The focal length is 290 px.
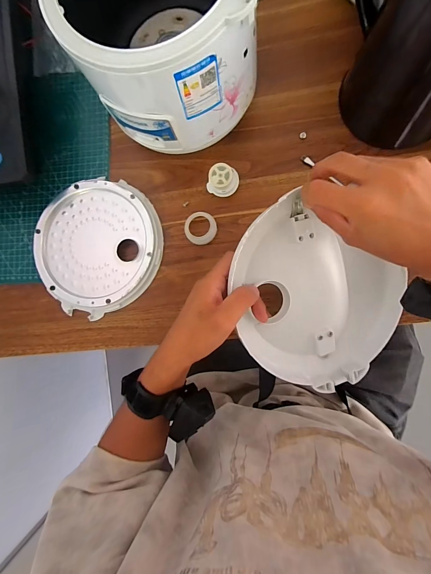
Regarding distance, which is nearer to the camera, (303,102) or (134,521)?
(134,521)

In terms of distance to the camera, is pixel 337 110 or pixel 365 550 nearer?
pixel 365 550

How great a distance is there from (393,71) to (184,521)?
53.1cm

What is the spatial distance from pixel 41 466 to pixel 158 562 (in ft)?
2.39

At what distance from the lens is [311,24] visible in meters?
0.42

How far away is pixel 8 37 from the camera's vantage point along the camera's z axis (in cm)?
40.6

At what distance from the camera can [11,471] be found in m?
0.72

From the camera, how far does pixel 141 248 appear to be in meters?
0.42

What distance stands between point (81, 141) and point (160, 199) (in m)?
0.17

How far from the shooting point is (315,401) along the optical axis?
0.47 meters

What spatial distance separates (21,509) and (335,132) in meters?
1.06

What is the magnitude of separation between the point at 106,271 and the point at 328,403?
0.41 metres

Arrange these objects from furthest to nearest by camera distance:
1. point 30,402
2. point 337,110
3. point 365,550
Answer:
point 30,402 → point 337,110 → point 365,550

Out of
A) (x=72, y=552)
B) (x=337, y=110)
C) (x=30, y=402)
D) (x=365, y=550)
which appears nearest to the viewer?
(x=365, y=550)

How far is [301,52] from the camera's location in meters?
0.43

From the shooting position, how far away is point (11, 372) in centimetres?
69.6

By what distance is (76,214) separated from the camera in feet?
1.44

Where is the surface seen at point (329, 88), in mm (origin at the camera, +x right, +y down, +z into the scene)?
(163, -285, 417)

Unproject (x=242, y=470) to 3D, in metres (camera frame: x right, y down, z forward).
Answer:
(0.026, 0.179, 0.283)

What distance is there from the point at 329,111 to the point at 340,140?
0.05m

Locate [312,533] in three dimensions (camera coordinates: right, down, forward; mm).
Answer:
(76, 195, 229)

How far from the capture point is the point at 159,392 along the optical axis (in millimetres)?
301

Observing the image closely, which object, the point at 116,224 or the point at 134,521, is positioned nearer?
the point at 134,521
